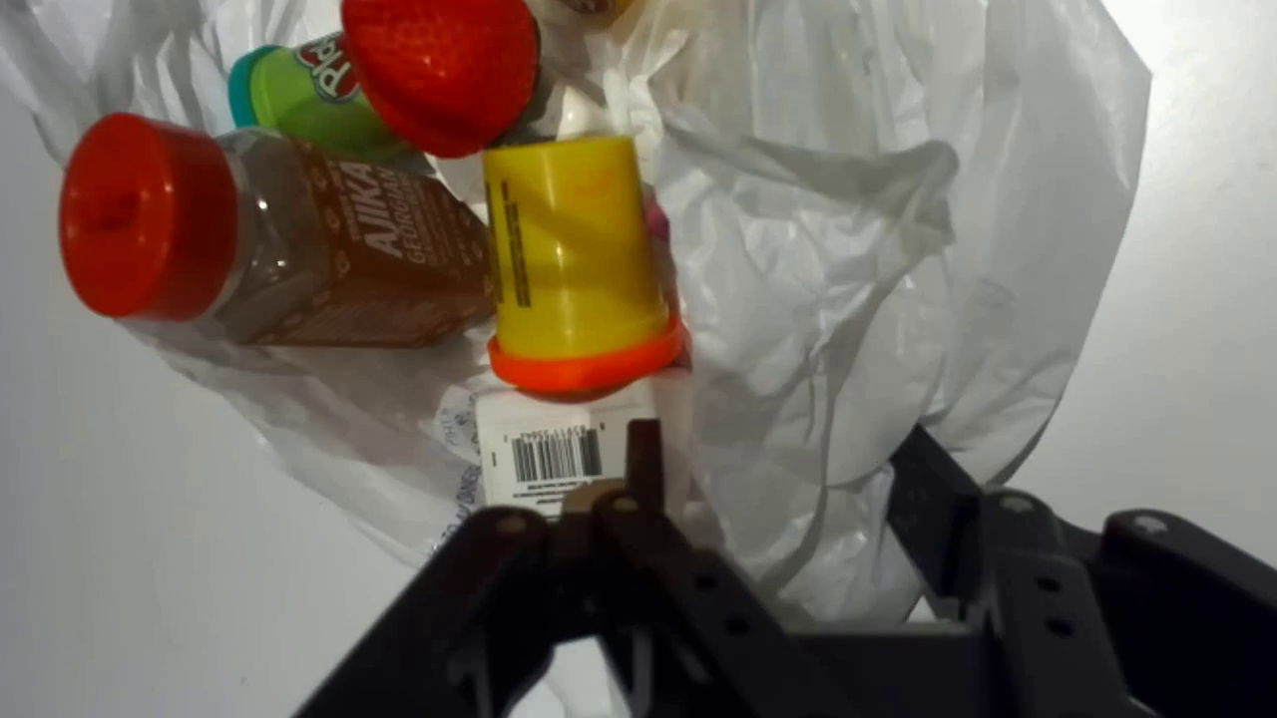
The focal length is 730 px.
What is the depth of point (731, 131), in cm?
13.9
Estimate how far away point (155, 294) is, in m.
0.15
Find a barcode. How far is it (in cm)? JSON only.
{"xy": [556, 455], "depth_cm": 18.9}
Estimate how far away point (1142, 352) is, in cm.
16.1
